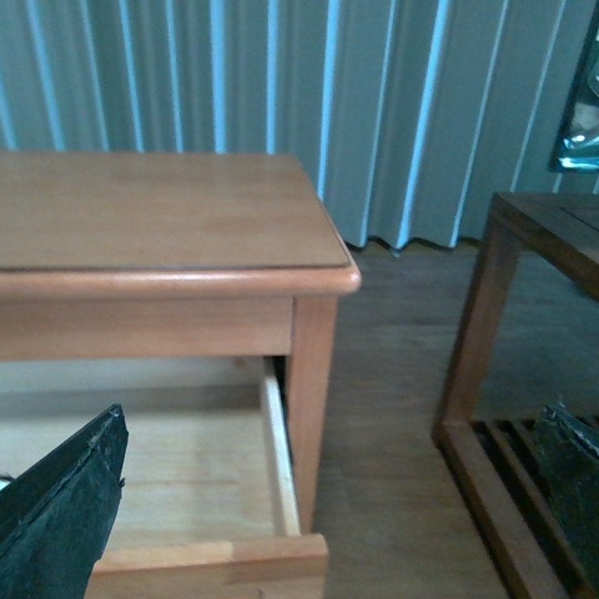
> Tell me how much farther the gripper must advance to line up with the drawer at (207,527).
Estimated 7.2 in.
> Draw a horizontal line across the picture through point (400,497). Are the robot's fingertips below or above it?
In the picture, the robot's fingertips are above point (400,497).
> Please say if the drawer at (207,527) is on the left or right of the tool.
Hmm, left.
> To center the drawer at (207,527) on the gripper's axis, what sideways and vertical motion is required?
It's 2.6 in to the left and 11.4 in down in the gripper's frame.
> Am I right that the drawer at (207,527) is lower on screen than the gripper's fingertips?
Yes.
